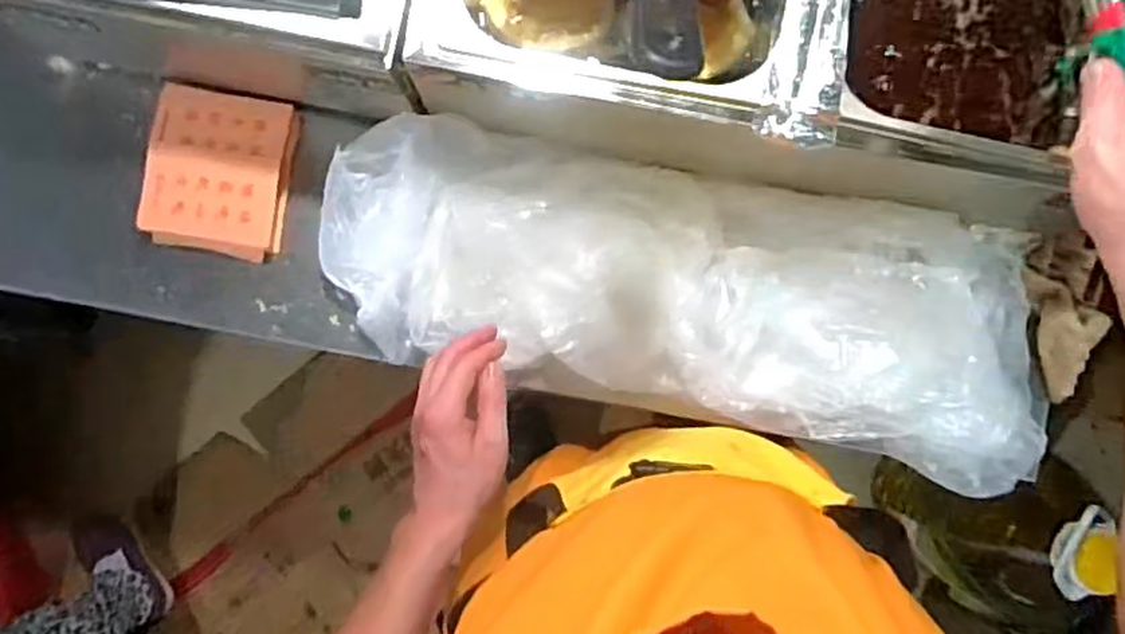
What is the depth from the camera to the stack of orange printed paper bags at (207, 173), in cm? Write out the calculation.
Edges: (229, 93), (201, 249)
Physical span parallel to the image plane ≈ 15.1 cm
Span in the image = √((229 - 201)² + (249 - 93)²) = 158 px
Focal length ≈ 790 px
Depth = focal length × physical span / span in the image = 790 × 15.1 / 158 = 75.5 cm
